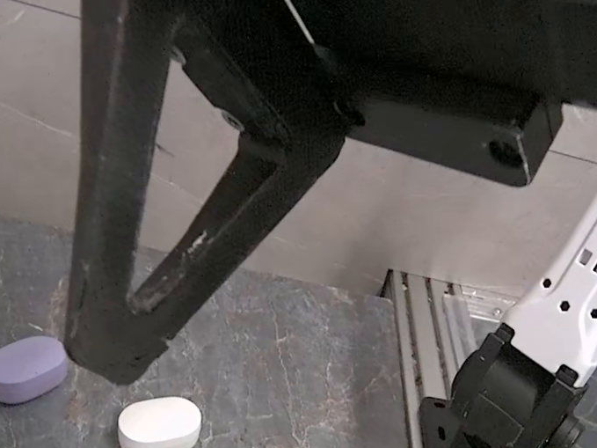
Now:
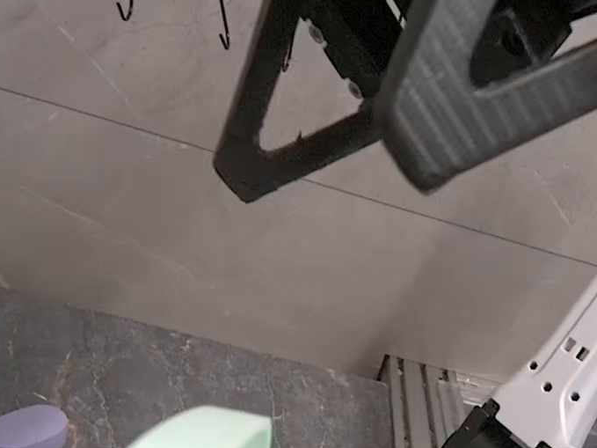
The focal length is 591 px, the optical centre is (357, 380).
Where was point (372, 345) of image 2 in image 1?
[374, 259]
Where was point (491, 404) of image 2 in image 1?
[505, 328]
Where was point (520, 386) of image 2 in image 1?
[535, 306]
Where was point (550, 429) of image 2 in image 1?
[571, 350]
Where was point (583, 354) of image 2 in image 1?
out of view
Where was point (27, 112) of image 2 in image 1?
out of view
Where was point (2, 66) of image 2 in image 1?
out of view
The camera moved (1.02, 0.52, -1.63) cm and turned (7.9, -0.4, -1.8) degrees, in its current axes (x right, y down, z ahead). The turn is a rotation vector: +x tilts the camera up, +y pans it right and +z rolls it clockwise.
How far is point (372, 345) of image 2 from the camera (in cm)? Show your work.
Same point in image 1: (374, 259)
Lens distortion: small, but non-square pixels can throw off triangulation
Depth by eye: about 74.8 cm
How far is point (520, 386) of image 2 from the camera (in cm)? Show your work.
Same point in image 1: (535, 306)
Lens distortion: small, but non-square pixels can throw off triangulation
Depth by eye: about 40.2 cm
